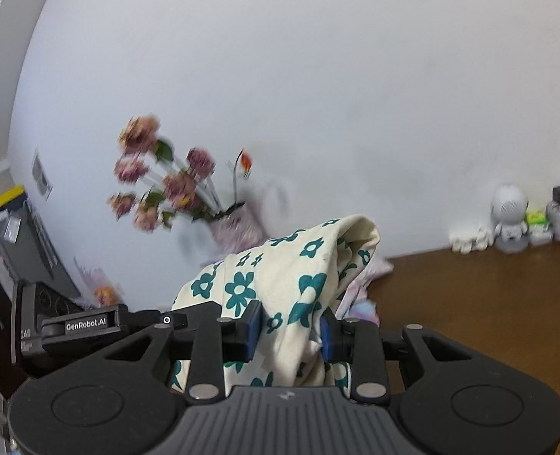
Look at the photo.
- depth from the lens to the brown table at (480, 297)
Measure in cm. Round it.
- Approximately 42 cm
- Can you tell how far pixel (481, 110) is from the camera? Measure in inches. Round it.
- Approximately 17 in
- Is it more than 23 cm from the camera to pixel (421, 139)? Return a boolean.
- True
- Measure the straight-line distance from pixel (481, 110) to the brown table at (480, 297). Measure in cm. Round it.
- Approximately 37 cm
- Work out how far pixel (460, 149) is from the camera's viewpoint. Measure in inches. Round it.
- Approximately 20 in
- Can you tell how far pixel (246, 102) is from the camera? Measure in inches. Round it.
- Approximately 27 in
